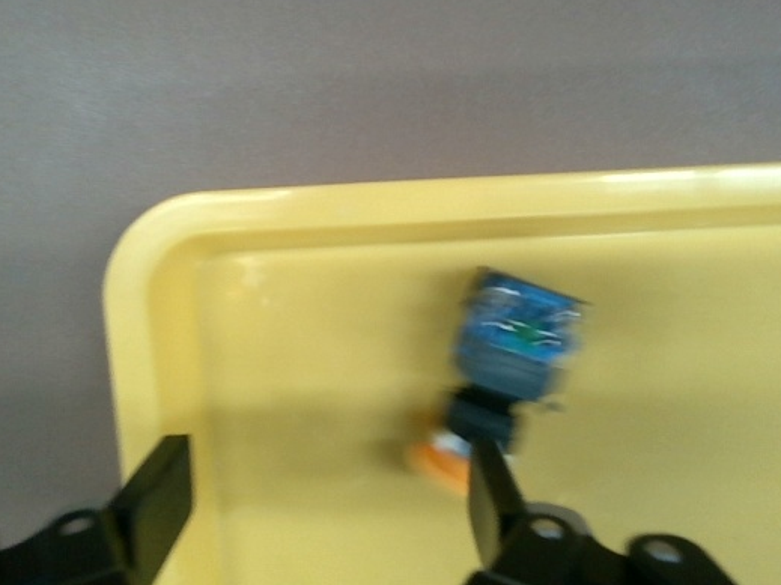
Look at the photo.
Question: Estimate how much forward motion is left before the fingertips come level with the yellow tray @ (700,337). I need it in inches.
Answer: 2.7

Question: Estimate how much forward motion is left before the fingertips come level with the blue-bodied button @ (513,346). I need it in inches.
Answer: 1.5

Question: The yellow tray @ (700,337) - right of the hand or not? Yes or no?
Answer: yes

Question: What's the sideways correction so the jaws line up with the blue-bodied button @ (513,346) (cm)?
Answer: right 5.9

